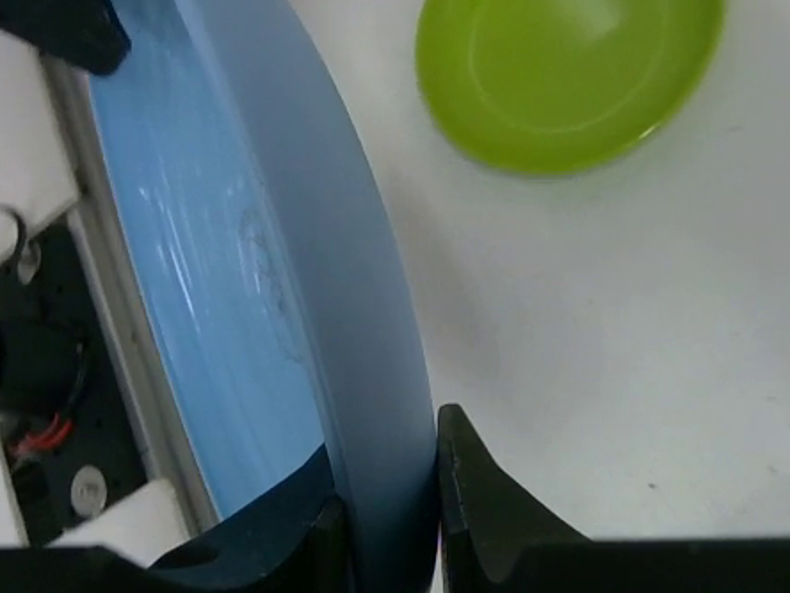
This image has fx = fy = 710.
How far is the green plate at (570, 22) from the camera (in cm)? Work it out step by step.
Physical size ≈ 14.5 cm
Opposite edges: (419, 35), (717, 35)
Apparent size = 717 - 419 = 298 px
Distance = focal length × physical size / apparent size = 710 × 14.5 / 298 = 34.5 cm
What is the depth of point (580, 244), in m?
0.332
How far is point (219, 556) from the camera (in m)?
0.072
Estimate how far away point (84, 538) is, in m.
0.429
